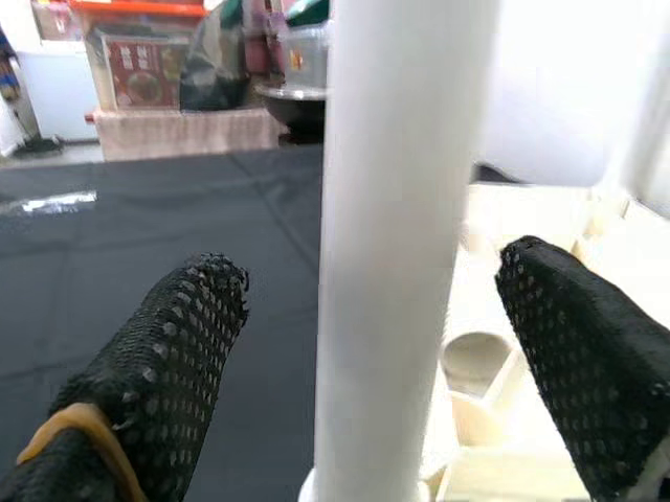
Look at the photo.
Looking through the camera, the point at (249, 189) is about 0.600m away.
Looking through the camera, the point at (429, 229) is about 0.093m away.
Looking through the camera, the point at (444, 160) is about 0.087m away.
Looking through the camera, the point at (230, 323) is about 0.090m away.
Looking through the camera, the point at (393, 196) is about 0.089m away.
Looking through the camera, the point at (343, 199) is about 0.095m away.
